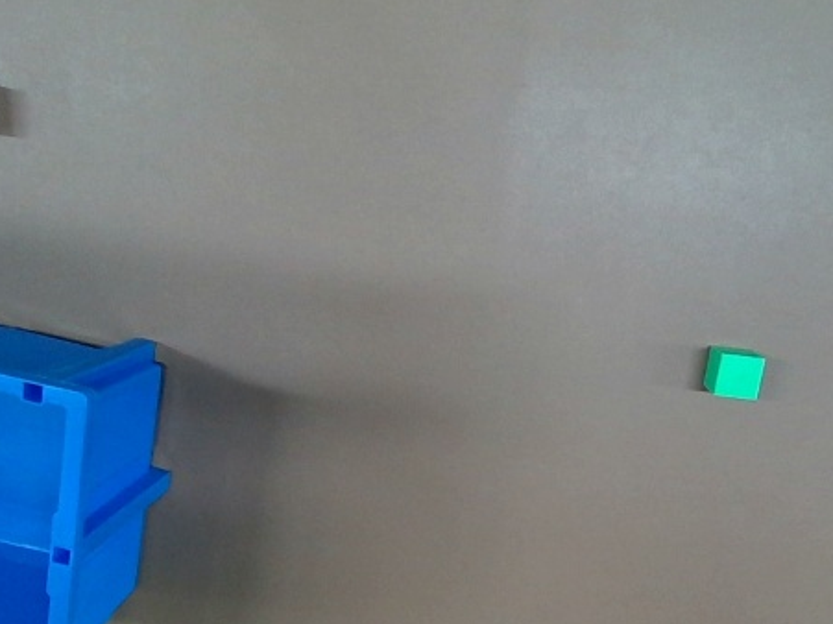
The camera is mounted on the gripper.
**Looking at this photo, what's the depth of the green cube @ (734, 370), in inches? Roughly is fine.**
22 in

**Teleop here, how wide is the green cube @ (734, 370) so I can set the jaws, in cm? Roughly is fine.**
4 cm

